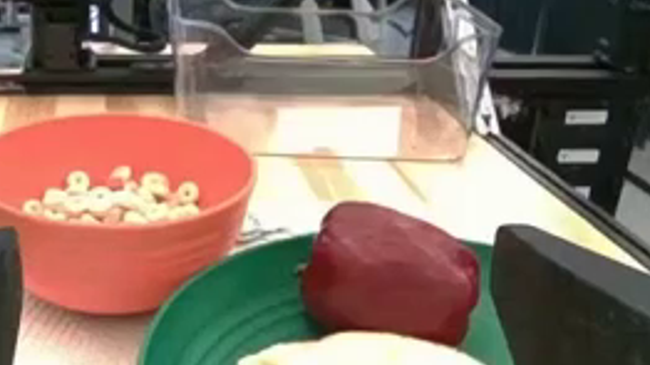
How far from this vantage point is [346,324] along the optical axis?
379 mm

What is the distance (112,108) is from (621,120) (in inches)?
21.84

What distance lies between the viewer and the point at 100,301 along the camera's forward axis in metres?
0.372

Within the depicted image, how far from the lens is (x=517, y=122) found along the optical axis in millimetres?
896

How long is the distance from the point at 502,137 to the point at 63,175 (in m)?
0.418

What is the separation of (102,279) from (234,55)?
30.7 cm

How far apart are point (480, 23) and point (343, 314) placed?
0.449 meters

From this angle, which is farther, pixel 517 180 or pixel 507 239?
pixel 517 180

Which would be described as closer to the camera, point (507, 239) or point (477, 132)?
point (507, 239)

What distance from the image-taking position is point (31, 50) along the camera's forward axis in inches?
28.16

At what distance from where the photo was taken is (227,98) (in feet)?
2.111

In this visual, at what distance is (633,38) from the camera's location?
904 millimetres

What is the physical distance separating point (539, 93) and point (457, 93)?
0.770 feet

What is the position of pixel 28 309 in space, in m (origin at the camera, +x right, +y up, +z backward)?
(-0.153, -0.066, -0.400)

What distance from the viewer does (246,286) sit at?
388 millimetres

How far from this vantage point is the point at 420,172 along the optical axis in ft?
2.142

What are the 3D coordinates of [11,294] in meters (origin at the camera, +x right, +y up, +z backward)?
(-0.039, -0.014, -0.096)

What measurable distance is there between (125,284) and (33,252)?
45mm

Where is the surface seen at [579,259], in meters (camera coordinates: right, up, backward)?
(0.028, -0.008, -0.098)

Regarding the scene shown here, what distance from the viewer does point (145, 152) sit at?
1.555 feet
